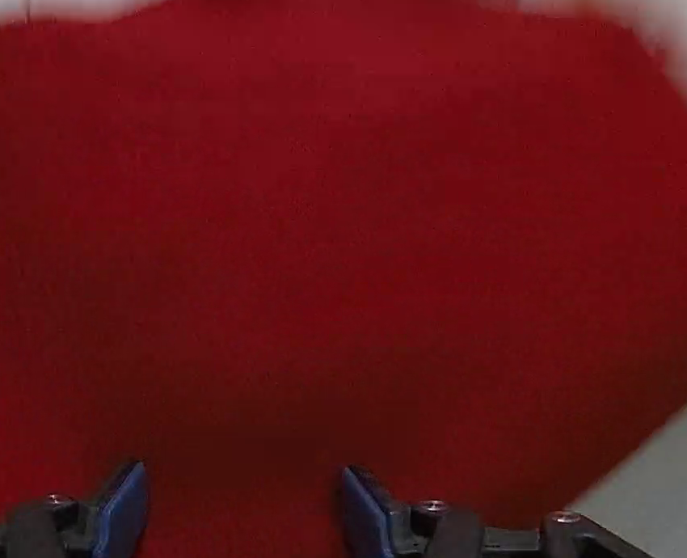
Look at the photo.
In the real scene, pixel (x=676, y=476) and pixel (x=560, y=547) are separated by 19.1 centimetres, point to point.
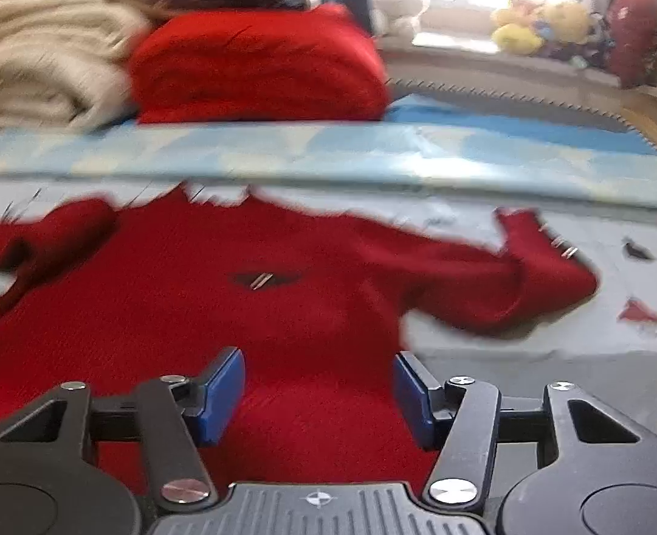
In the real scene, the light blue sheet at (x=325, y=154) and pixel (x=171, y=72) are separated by 41.5 centimetres, point to point.
